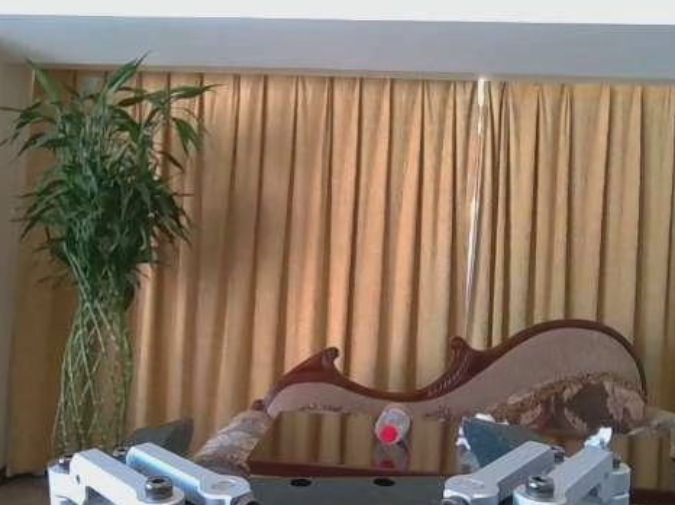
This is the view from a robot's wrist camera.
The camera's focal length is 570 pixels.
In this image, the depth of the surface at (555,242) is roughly 3.16 meters.
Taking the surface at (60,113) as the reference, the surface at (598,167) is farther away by 0.89 meters.
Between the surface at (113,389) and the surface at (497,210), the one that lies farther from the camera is the surface at (497,210).
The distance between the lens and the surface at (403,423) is 1.13 meters.
